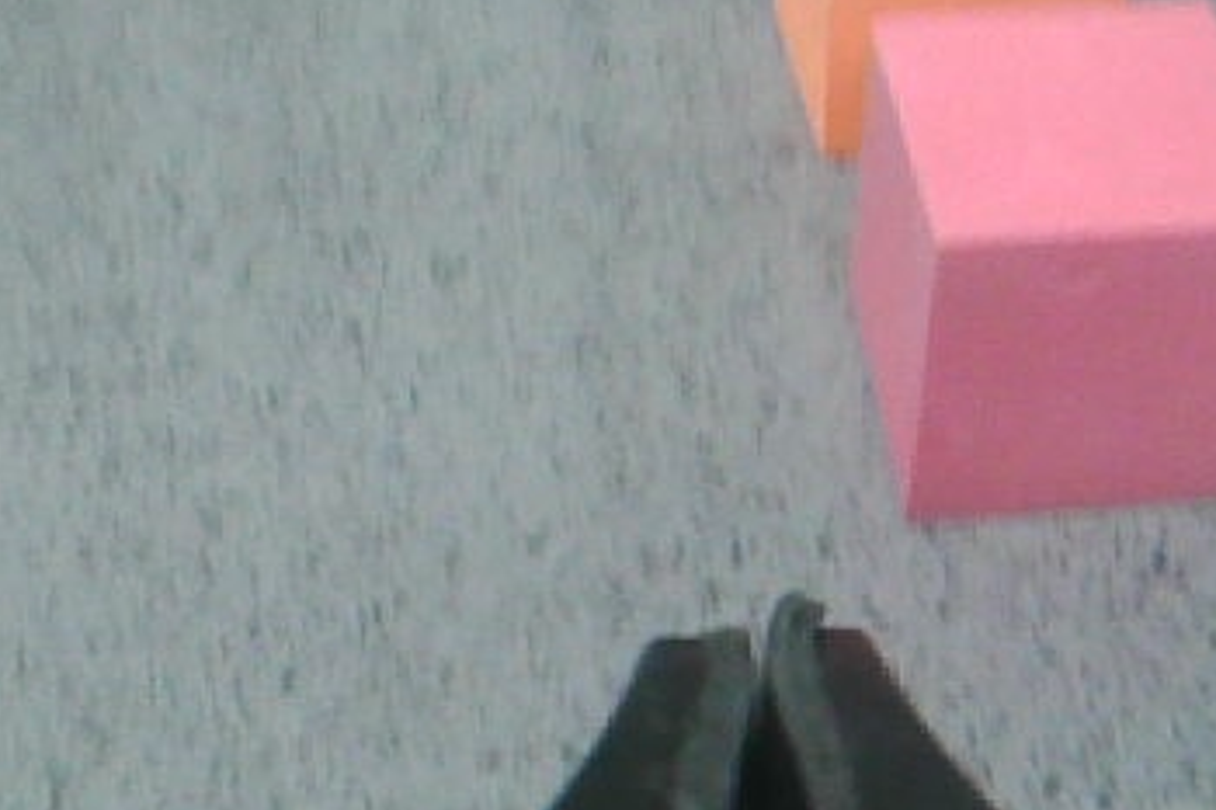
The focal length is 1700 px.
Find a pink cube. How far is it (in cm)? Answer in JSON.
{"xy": [1092, 217], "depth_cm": 24.9}
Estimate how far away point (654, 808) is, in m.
0.093
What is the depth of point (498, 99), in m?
0.376
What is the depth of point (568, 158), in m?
0.360
